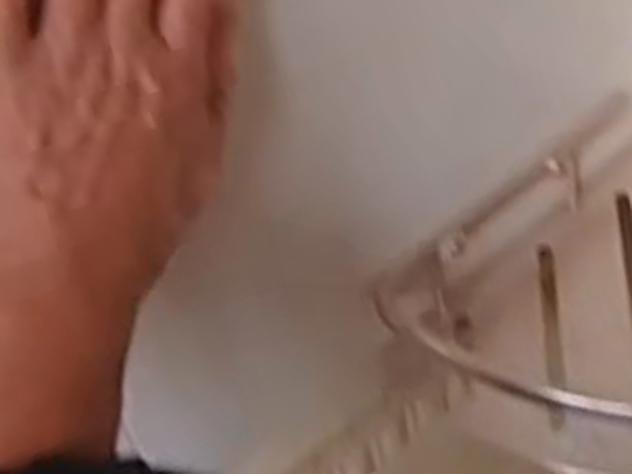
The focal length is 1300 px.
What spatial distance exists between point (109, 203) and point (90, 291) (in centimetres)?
2.7

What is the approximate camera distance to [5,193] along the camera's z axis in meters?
0.409

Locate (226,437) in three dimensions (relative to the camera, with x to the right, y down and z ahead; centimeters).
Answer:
(-5.4, 12.4, 83.2)

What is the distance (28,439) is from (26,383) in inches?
0.63

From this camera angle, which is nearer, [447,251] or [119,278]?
[119,278]

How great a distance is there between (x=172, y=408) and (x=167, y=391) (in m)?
0.010

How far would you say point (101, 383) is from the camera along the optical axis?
414mm

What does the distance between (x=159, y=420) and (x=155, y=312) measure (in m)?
0.065

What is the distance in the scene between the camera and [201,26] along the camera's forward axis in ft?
1.375

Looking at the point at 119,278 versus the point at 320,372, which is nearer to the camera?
the point at 119,278

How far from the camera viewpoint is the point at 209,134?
0.441m

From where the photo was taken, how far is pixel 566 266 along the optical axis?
670mm

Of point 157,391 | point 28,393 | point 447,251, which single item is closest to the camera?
point 28,393

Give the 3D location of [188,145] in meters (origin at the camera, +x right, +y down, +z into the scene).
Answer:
(-0.041, -0.030, 0.433)

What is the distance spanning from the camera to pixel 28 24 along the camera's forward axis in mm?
392

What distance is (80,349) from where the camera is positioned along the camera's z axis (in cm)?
40.9

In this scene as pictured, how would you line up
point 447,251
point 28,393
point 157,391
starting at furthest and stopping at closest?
point 157,391 → point 447,251 → point 28,393

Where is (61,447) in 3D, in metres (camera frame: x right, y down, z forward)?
(-0.073, 0.061, 0.398)

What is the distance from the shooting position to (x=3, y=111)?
39.9 centimetres

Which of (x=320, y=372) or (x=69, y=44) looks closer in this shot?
(x=69, y=44)

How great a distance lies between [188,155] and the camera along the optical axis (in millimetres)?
435

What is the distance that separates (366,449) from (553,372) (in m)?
0.116
